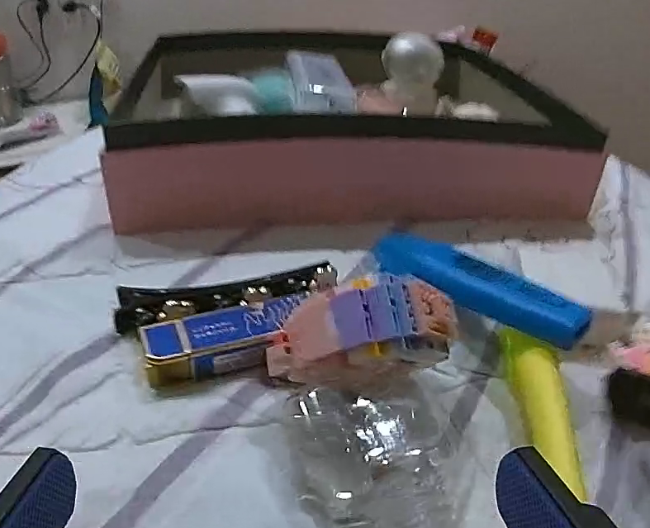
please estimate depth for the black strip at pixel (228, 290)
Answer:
It's roughly 19.5 cm from the lens.
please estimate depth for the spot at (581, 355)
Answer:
It's roughly 19.2 cm from the lens.
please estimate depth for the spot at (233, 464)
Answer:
It's roughly 14.2 cm from the lens.
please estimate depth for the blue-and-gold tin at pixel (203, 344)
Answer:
It's roughly 16.7 cm from the lens.
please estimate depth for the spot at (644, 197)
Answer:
It's roughly 32.4 cm from the lens.
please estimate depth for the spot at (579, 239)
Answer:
It's roughly 26.7 cm from the lens.
